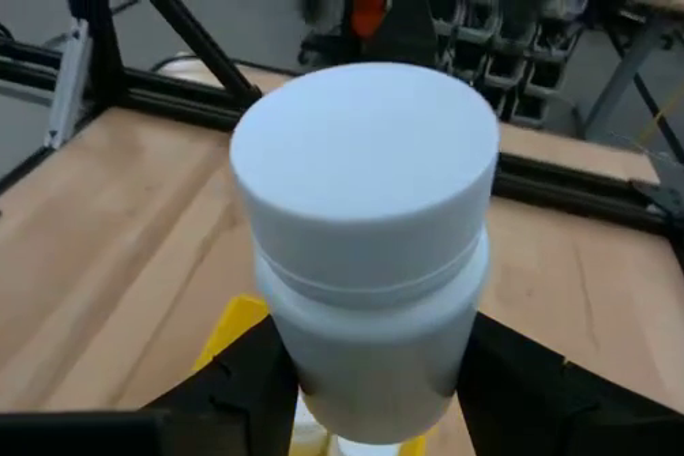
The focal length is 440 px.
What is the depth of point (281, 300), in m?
0.069
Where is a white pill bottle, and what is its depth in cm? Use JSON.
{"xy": [360, 233], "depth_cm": 5.5}
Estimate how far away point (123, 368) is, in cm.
33.8
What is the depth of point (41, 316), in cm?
36.1
